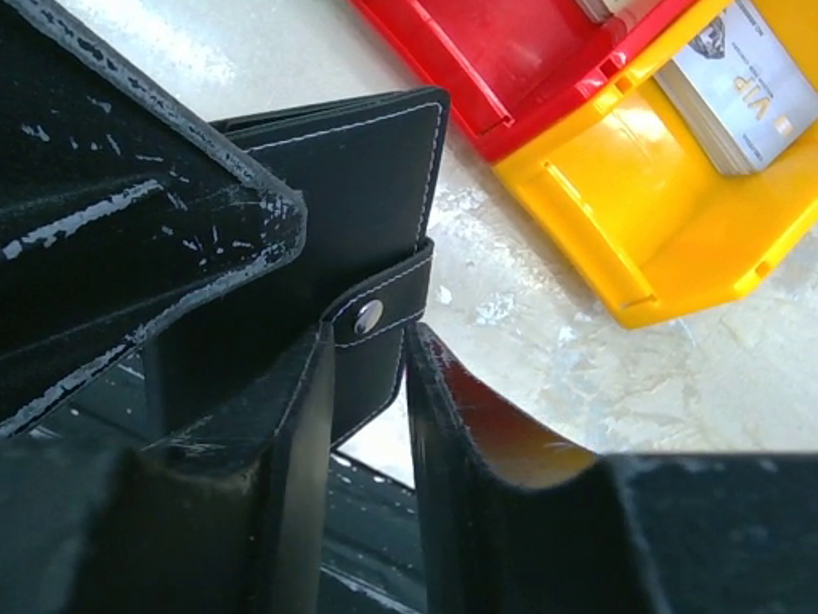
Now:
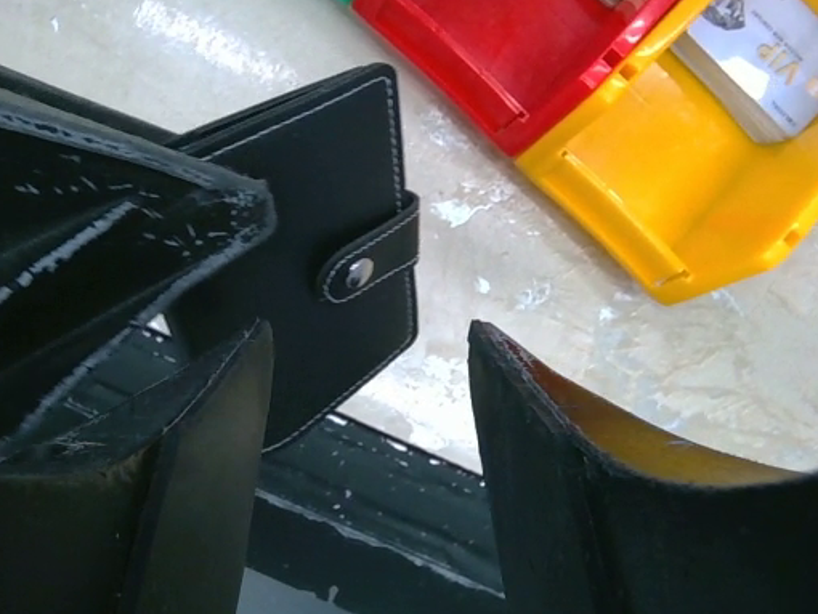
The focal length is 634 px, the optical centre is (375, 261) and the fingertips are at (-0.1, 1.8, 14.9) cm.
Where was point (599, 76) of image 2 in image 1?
[591, 88]
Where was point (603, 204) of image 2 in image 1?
[579, 219]
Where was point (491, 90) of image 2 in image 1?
[478, 90]
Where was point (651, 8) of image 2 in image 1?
[646, 27]
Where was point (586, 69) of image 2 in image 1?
[578, 80]
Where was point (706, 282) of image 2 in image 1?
[674, 308]
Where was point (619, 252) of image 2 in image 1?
[588, 271]
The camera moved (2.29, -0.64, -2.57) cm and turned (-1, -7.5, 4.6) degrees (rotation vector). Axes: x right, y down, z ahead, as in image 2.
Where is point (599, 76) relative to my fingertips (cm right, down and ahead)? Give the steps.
In image 1: (591, 88)
Lens distortion: small
Corrected for the turn = (591, 88) rotated by (1, 7.5, -4.6) degrees = (674, 45)
Disparity in x = 674 − 599 = 75 px
Pixels from centre = 674 − 375 = 299 px
Depth = (focal length × move right − pixels from centre × move ahead) ÷ disparity = (634 × 2.29 − 299 × (-2.57)) ÷ 75 = (1451.86 − (-768.43)) ÷ 75 = 2220.29 ÷ 75 = 29.6 cm
Right of the camera = (x − centre x) × depth ÷ focal length = (599 − 375) × 29.6 ÷ 634 = 10.5 cm
Down from the camera = (y − centre y) × depth ÷ focal length = (76 − 261) × 29.6 ÷ 634 = -8.6 cm
From the fingertips = (right, down, depth) − fingertips = (10.5, -8.6, 29.6) − (-0.1, 1.8, 14.9) = (10.6, -10.4, 14.7) cm
Between the fingers? no
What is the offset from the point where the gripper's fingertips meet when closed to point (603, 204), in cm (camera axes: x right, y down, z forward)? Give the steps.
In image 1: (579, 219)
Lens distortion: small
Corrected for the turn = (579, 219) rotated by (1, 7.5, -4.6) degrees = (671, 185)
Disparity in x = 671 − 603 = 68 px
Pixels from centre = 671 − 375 = 296 px
Depth = (focal length × move right − pixels from centre × move ahead) ÷ disparity = (634 × 2.29 − 296 × (-2.57)) ÷ 68 = (1451.86 − (-760.72)) ÷ 68 = 2212.58 ÷ 68 = 32.5 cm
Right of the camera = (x − centre x) × depth ÷ focal length = (603 − 375) × 32.5 ÷ 634 = 11.7 cm
Down from the camera = (y − centre y) × depth ÷ focal length = (204 − 261) × 32.5 ÷ 634 = -2.9 cm
From the fingertips = (right, down, depth) − fingertips = (11.7, -2.9, 32.5) − (-0.1, 1.8, 14.9) = (11.8, -4.7, 17.6) cm
Between the fingers? no
